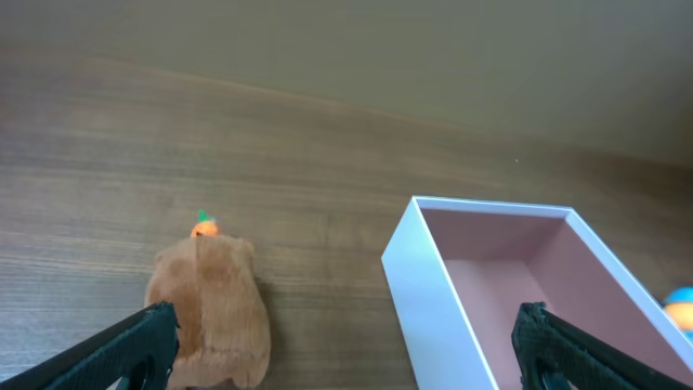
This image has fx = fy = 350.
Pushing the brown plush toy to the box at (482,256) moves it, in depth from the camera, farther
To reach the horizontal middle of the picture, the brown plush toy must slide right.
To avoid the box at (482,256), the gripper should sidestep left.
